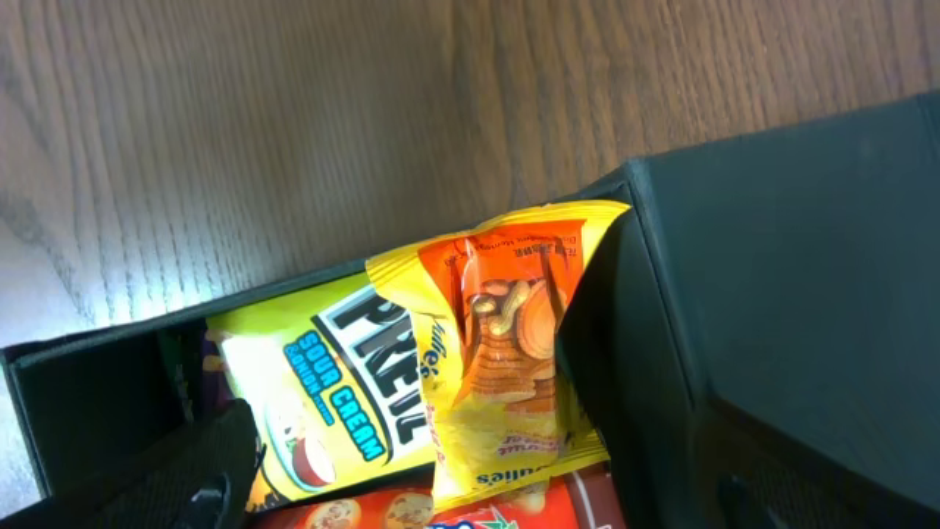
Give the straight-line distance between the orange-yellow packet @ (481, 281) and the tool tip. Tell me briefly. Around 0.043 m, I'd say.
